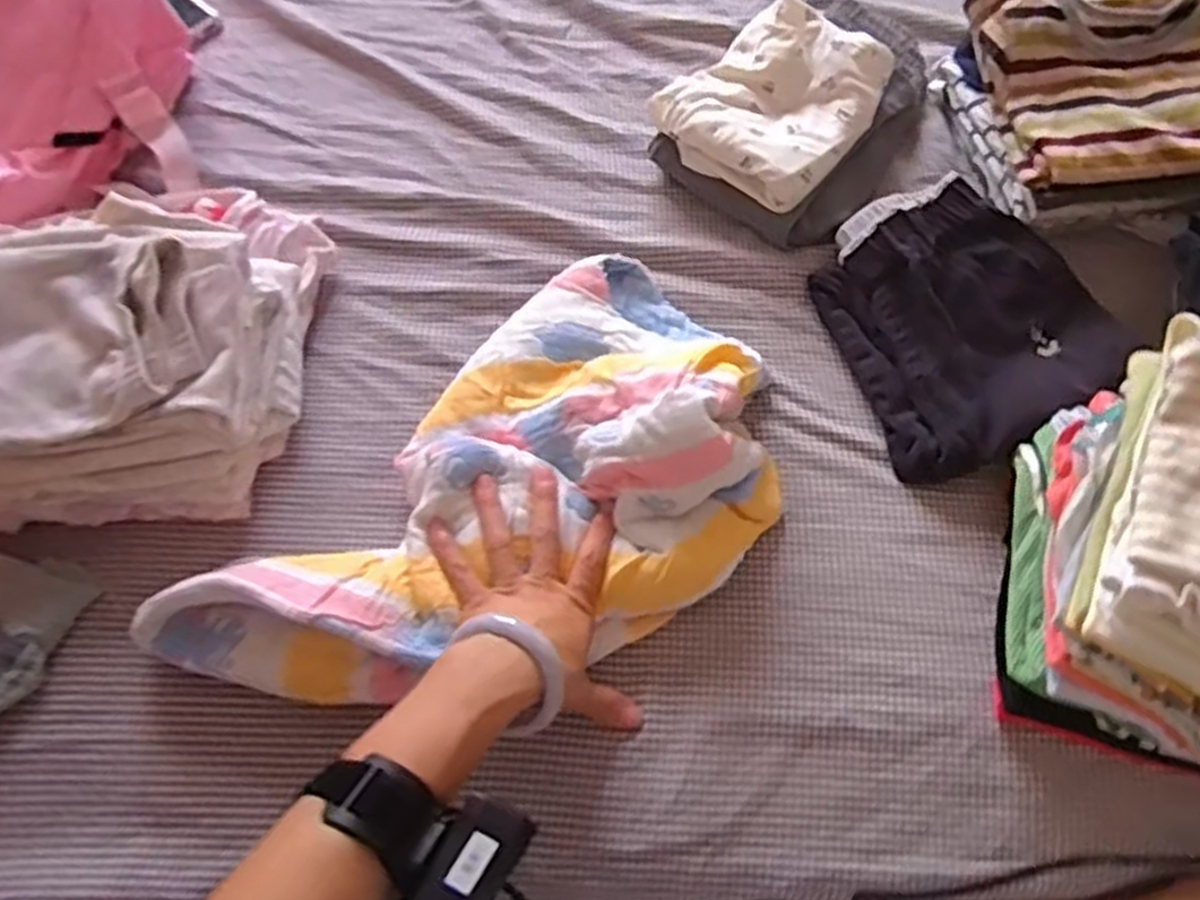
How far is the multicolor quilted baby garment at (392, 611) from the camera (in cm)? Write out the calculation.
Endpoints: (297, 702), (747, 346)
True span ≈ 37.5 cm
Span in the image = √((747 − 297)² + (702 − 346)²) = 574 px
Focal length ≈ 880 px
Depth = focal length × true span ÷ span in the image = 880 × 37.5 ÷ 574 = 57.5 cm
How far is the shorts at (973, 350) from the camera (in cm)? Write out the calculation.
Endpoints: (901, 482), (1135, 333)
True span ≈ 21.3 cm
Span in the image = √((1135 − 901)² + (482 − 333)²) = 277 px
Depth = focal length × true span ÷ span in the image = 880 × 21.3 ÷ 277 = 67.7 cm
